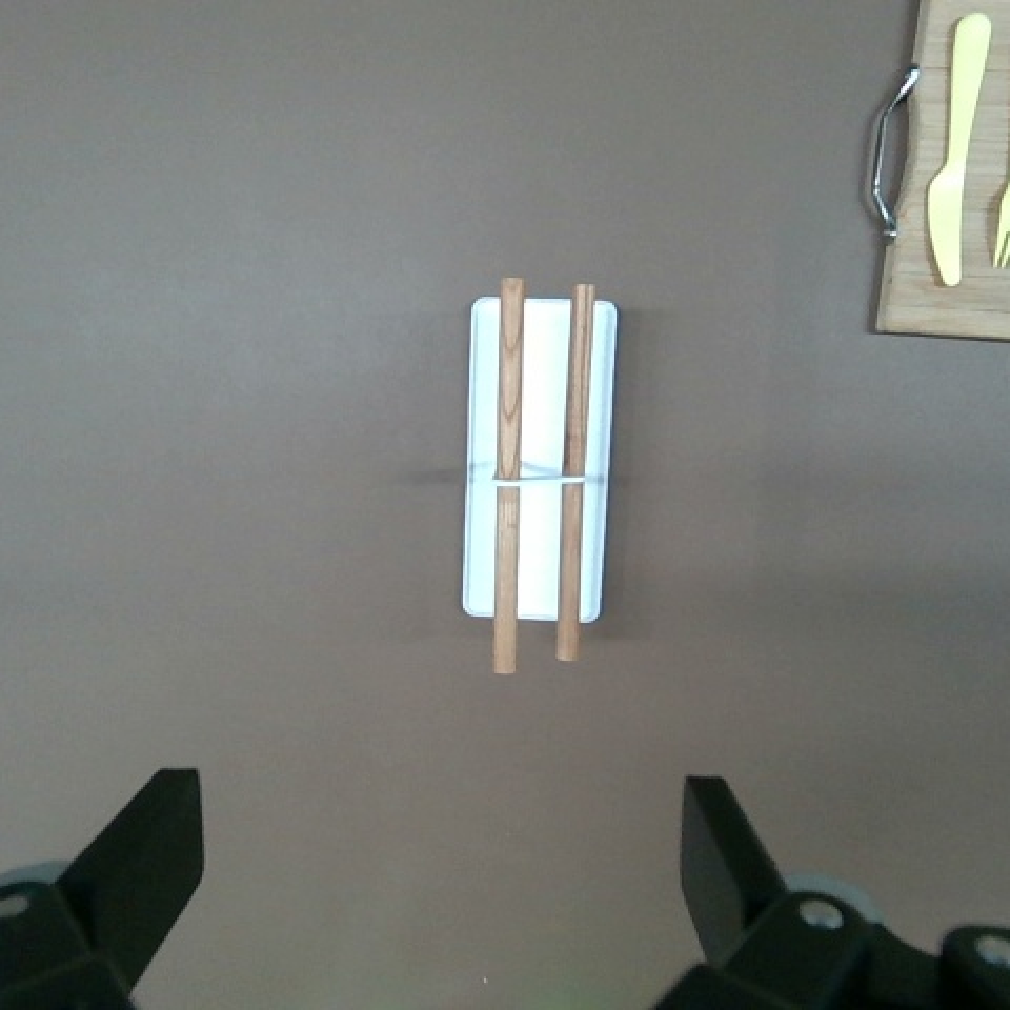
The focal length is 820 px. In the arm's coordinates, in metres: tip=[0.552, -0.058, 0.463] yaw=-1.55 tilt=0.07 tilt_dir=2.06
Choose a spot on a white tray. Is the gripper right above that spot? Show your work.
White tray: pixel (546, 314)
Where the gripper would land: (515, 547)
Gap right in the image ≈ 0.020 m
Gap up in the image ≈ 0.145 m
Image right, in the arm's axes = (cos(yaw), sin(yaw)) = (cos(-1.55), sin(-1.55)) = (0.021, -1.000)
Image up, in the arm's axes = (-sin(yaw), cos(yaw)) = (1.000, 0.021)
Move = gap right × image right + gap up × image up = 0.020 × (0.021, -1.000) + 0.145 × (1.000, 0.021) = (0.145, -0.017) m
Goal = tip + move = (0.552, -0.058) + (0.145, -0.017) = (0.697, -0.075) m
Distance to move = √(0.145² + (-0.017)²) = 0.146 m
Lined up (within 0.02 m)? 0.146 ≥ 0.02, so no
